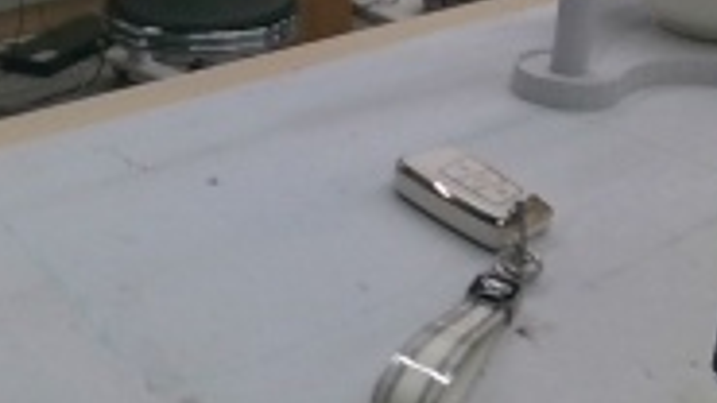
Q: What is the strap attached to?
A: A key fob
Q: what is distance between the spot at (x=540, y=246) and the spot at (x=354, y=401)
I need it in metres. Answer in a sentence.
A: The spot at (x=540, y=246) and the spot at (x=354, y=401) are 0.119 meters apart.
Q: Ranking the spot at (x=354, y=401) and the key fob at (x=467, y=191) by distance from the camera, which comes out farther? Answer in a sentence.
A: Checking the spot at (x=354, y=401) against the key fob at (x=467, y=191), the farther from the camera turns out to be the key fob at (x=467, y=191).
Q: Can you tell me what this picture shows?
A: A slightly blurry view of a pale tabletop with a shiny silver and white key fob on a light strap, and part of a grey stand behind it.
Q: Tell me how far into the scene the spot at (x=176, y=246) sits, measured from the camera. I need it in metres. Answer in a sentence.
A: From the viewpoint of this photo, the spot at (x=176, y=246) is 0.330 meters away.
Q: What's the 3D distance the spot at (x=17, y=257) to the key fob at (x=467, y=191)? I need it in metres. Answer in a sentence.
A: As the crow flies, the spot at (x=17, y=257) to the key fob at (x=467, y=191) is 0.182 meters.
